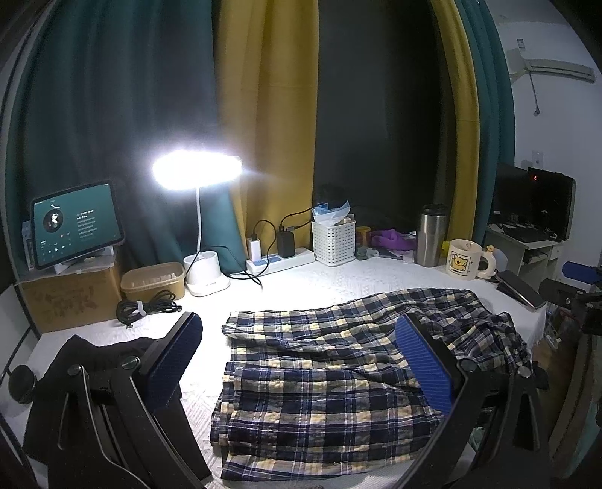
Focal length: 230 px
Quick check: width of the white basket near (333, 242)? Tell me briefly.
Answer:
Approximately 121 millimetres.
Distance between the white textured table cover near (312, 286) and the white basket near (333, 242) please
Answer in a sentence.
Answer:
My estimate is 141 millimetres.
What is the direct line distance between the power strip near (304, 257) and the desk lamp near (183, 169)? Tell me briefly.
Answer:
Looks like 408 millimetres.
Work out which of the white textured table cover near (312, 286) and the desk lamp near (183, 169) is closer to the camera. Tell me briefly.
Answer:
Going with the desk lamp.
